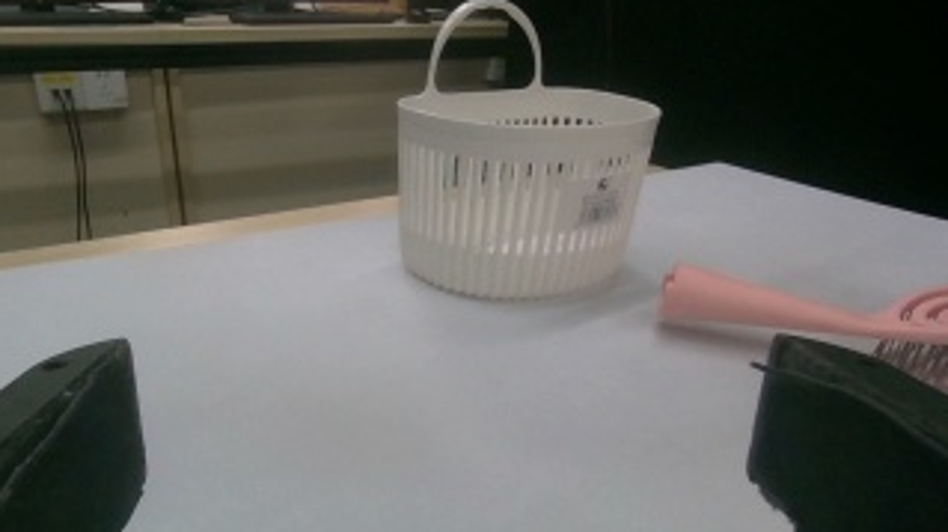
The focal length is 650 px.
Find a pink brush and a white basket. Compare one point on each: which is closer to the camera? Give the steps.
Pink brush: at (943, 331), depth ≈ 28.6 cm
White basket: at (521, 161), depth ≈ 32.8 cm
Compare the depths: 28.6 < 32.8
Answer: pink brush
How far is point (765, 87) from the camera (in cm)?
104.4
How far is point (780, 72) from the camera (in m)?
1.014
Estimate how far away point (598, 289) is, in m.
0.387
